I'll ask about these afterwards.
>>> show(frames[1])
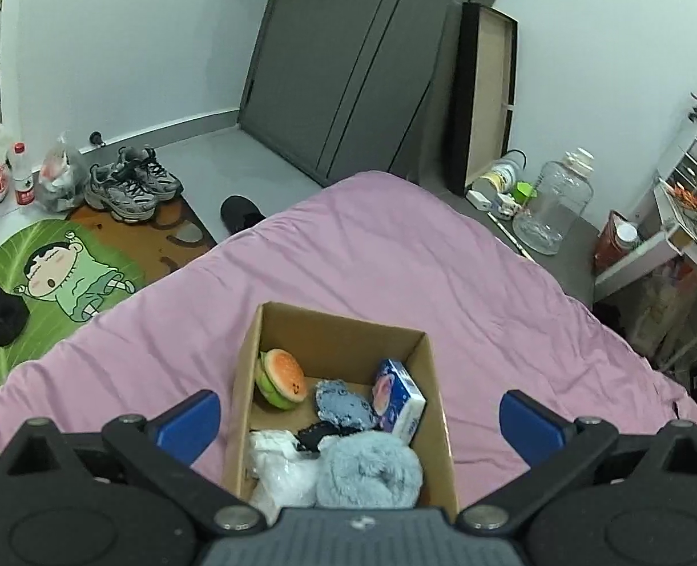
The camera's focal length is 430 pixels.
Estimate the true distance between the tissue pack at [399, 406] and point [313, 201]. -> 37.9 centimetres
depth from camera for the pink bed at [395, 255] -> 58.9 centimetres
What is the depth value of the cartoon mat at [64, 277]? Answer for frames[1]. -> 89.0 centimetres
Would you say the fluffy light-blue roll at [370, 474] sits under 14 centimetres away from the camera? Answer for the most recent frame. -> No
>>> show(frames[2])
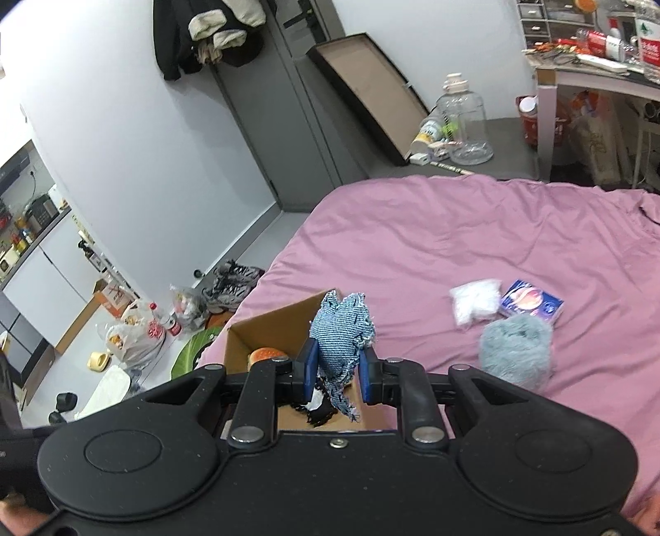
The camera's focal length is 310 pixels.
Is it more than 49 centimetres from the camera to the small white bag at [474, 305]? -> No
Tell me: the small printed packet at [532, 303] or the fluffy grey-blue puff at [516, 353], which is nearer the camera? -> The fluffy grey-blue puff
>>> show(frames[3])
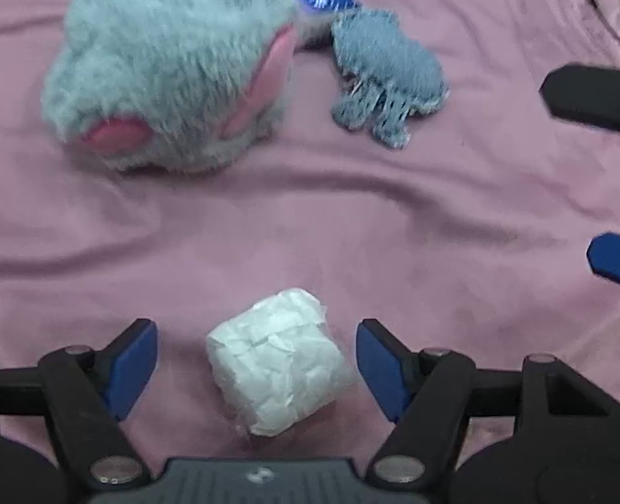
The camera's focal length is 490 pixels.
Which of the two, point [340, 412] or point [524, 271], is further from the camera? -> Point [524, 271]
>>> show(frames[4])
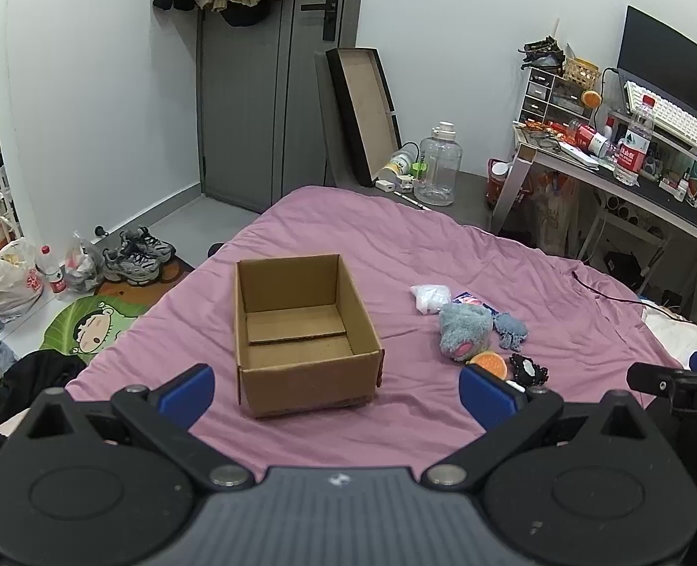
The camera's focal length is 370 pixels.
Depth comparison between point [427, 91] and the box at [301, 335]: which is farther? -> Point [427, 91]
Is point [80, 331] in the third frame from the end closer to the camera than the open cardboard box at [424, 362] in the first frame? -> No
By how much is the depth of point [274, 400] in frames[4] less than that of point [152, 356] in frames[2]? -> 82.6 centimetres
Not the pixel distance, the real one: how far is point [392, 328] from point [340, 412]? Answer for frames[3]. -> 4.1 centimetres
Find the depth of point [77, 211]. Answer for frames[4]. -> 115.0 centimetres
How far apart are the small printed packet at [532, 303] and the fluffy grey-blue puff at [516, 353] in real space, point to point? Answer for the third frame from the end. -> 11.3 centimetres
